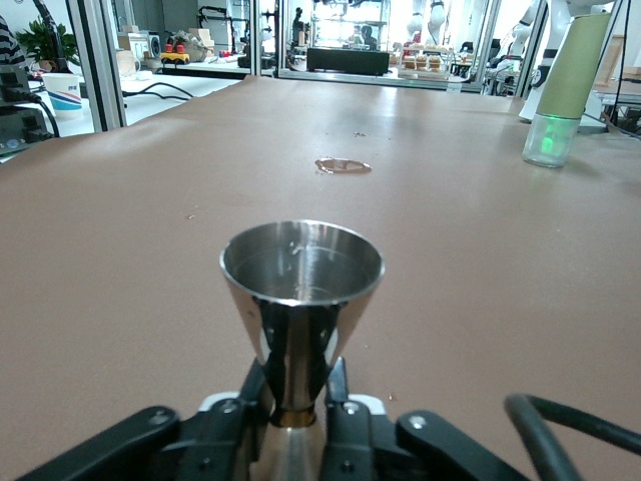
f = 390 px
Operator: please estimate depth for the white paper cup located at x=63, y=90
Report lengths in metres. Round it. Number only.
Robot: 0.81
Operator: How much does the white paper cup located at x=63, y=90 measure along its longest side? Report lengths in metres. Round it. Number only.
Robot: 0.09
